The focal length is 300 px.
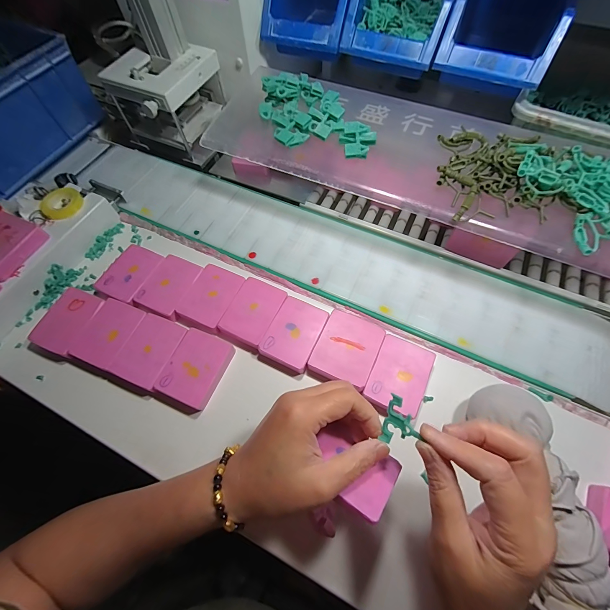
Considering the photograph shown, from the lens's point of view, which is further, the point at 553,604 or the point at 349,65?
the point at 349,65

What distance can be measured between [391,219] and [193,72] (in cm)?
36.8

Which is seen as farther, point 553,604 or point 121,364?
point 121,364

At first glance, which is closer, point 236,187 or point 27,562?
point 27,562

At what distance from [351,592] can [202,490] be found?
0.558 ft

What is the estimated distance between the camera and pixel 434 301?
14.70 inches

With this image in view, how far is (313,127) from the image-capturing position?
14.56 inches

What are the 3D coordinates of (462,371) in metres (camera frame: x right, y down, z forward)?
(0.184, 0.078, 0.348)

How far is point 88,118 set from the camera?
0.544m

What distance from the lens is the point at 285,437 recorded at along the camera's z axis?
0.661 ft

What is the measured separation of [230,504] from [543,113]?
52.2 centimetres

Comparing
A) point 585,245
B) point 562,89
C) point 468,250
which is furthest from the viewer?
point 562,89

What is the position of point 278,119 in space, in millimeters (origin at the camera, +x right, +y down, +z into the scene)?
(-33, -233, 375)

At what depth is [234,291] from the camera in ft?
1.238

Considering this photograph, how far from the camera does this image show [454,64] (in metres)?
0.361

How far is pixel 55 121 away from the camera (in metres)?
0.497

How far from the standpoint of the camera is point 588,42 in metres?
0.434

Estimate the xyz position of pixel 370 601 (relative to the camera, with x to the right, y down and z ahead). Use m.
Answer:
(0.057, 0.257, 0.259)

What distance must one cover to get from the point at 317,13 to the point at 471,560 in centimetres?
73.7

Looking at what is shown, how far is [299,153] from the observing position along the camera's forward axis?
369mm

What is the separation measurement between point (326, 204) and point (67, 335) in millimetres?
389

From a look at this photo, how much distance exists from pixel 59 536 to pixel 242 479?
0.173m

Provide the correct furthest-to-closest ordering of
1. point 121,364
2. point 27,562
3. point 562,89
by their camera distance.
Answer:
point 562,89
point 121,364
point 27,562
